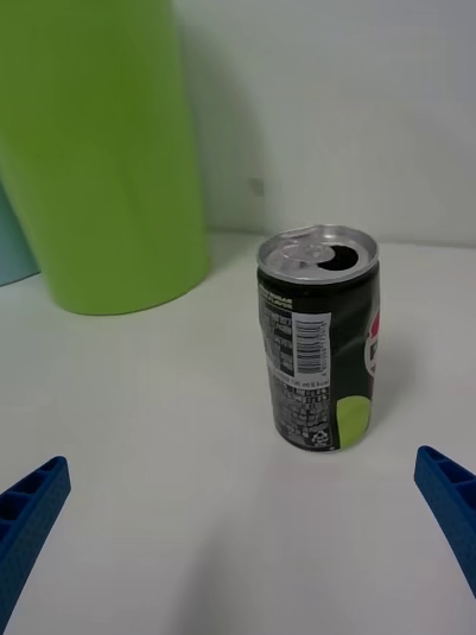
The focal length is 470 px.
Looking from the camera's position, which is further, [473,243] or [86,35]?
[473,243]

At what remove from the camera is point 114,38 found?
0.286 metres

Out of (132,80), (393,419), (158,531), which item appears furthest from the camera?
(132,80)

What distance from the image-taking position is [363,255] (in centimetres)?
19.6

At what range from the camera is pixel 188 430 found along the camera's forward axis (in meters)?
0.264

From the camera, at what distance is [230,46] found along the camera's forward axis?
39.4 cm

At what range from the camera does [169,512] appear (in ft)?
0.723

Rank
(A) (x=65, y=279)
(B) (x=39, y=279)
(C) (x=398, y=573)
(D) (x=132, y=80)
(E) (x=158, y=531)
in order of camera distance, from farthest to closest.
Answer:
(B) (x=39, y=279)
(A) (x=65, y=279)
(D) (x=132, y=80)
(E) (x=158, y=531)
(C) (x=398, y=573)

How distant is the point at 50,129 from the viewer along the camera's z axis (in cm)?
30.2

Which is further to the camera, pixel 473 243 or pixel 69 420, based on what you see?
pixel 473 243

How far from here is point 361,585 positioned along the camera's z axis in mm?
181

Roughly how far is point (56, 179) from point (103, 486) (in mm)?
207

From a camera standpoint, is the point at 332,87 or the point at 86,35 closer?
the point at 86,35

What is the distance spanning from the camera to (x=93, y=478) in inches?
9.55

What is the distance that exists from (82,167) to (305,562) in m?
0.274

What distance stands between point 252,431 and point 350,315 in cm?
9.9

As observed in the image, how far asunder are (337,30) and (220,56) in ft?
0.329

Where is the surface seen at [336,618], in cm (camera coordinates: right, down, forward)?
(3.7, 11.5, 17.2)

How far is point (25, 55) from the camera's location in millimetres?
276

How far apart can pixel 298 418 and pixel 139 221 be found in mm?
199

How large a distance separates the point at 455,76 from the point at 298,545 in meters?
0.345

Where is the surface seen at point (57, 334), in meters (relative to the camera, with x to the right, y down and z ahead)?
(-0.142, 0.013, 0.368)

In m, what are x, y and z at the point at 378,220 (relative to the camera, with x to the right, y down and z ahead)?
(0.129, -0.089, 0.431)
